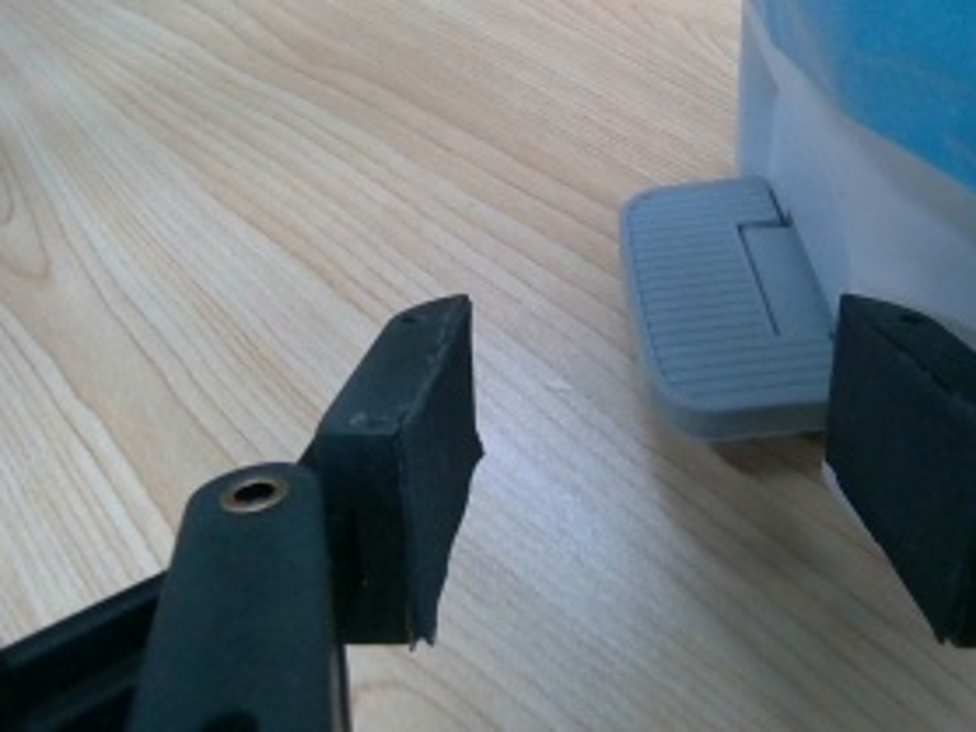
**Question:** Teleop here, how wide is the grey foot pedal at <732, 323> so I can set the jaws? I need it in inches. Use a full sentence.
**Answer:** The true width of the grey foot pedal at <732, 323> is 1.5 inches.

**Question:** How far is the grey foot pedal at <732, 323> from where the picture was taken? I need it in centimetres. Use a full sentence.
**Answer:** The grey foot pedal at <732, 323> lies at roughly 15.7 centimetres from the camera.

